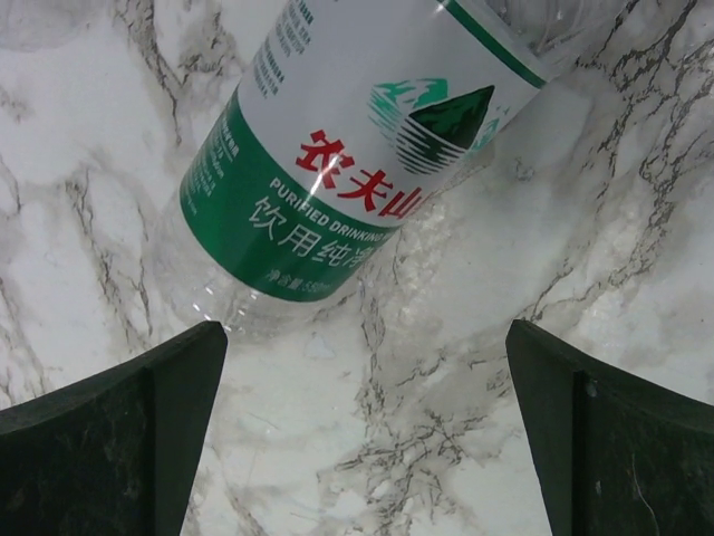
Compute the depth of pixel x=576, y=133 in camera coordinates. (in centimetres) 15 centimetres
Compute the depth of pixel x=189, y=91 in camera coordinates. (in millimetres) 187 millimetres
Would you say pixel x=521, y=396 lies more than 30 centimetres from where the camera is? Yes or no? no
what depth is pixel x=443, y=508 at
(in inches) 10 inches
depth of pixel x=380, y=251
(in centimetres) 20 centimetres
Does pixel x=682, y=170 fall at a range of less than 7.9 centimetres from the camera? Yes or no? no
